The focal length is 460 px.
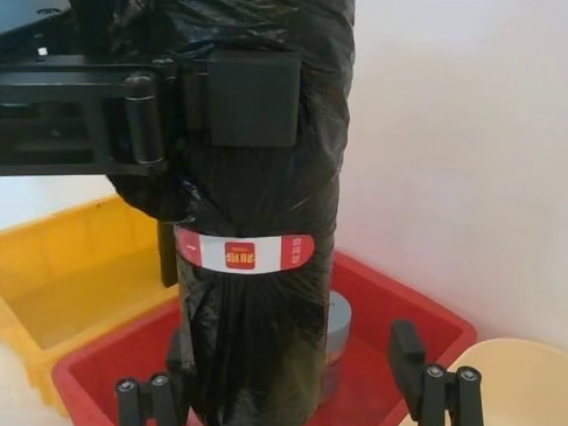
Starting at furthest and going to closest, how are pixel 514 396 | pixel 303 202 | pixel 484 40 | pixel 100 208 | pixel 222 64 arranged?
pixel 100 208 > pixel 514 396 > pixel 484 40 > pixel 303 202 > pixel 222 64

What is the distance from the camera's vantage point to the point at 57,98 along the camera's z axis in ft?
0.262

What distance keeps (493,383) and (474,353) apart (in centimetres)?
4.2

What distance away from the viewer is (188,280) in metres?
0.123

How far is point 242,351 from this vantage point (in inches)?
4.91

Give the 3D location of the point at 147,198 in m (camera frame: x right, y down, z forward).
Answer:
(-0.031, -0.003, 0.103)

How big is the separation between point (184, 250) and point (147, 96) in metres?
0.047

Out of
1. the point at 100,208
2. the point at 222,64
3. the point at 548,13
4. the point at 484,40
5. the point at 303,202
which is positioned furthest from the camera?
the point at 100,208

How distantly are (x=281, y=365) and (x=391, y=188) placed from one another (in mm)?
266

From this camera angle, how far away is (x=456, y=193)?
1.108 ft

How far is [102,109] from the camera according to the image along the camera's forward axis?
8.1 centimetres

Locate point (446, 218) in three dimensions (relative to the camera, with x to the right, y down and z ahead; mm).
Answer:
(122, 5, 349)

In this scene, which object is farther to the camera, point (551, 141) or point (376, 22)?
point (376, 22)

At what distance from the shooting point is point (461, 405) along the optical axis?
0.135 m

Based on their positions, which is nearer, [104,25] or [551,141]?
[104,25]

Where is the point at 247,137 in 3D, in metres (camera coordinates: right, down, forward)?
(-0.008, -0.016, 0.096)

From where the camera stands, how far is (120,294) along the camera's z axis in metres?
0.442

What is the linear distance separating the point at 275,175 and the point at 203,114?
0.068 ft

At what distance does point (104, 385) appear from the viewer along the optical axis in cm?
30.2

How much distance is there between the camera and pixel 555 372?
0.313 metres

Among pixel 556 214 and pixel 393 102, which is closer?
pixel 556 214

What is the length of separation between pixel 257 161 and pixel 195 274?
37 mm

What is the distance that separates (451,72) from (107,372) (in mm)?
307
